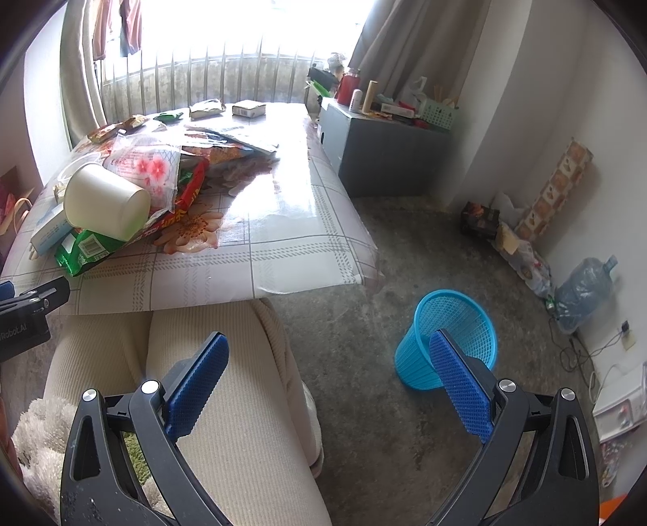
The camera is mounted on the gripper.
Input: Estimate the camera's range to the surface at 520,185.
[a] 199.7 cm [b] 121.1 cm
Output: [b] 121.1 cm
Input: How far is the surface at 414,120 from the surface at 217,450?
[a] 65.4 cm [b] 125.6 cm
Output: [b] 125.6 cm
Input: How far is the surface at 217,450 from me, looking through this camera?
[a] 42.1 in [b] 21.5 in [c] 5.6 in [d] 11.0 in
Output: [c] 5.6 in
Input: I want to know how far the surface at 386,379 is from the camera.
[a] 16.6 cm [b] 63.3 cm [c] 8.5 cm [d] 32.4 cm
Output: [b] 63.3 cm
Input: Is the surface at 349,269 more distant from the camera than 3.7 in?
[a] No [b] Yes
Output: [b] Yes
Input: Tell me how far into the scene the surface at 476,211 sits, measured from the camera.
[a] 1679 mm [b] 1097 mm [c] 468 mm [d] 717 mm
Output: [b] 1097 mm
